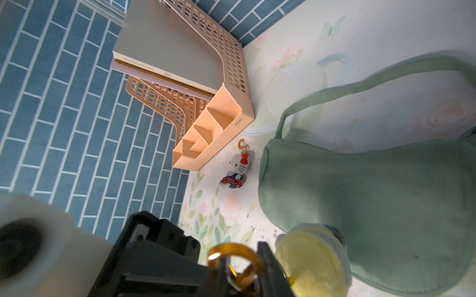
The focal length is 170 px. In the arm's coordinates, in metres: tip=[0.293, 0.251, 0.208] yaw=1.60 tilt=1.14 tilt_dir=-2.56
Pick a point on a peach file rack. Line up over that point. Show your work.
Peach file rack: at (227, 114)
Going straight down, the gripper lands at: (357, 242)
Error right in the picture ≈ -0.238 m
Error up in the picture ≈ 0.296 m
Picture right, in the arm's axes = (cos(yaw), sin(yaw)) = (cos(1.60), sin(1.60)) = (-0.029, 1.000)
Picture up, in the arm's axes = (-sin(yaw), cos(yaw)) = (-1.000, -0.029)
Move = error right * picture right + error up * picture up = -0.238 * (-0.029, 1.000) + 0.296 * (-1.000, -0.029) = (-0.289, -0.247) m
Target = tip + move = (0.293, 0.251) + (-0.289, -0.247) = (0.004, 0.004) m
Length of the move = sqrt((-0.289)^2 + (-0.247)^2) = 0.380 m
Already lined up (within 0.02 m)? 0.380 >= 0.02, so no
